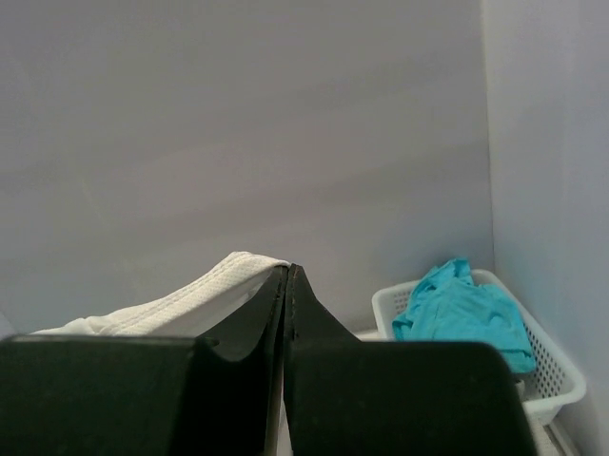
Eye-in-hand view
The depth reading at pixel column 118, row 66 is six hundred sixty-five millimetres.
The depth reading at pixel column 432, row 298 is seven hundred forty-nine millimetres.
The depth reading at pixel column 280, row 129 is seven hundred six millimetres.
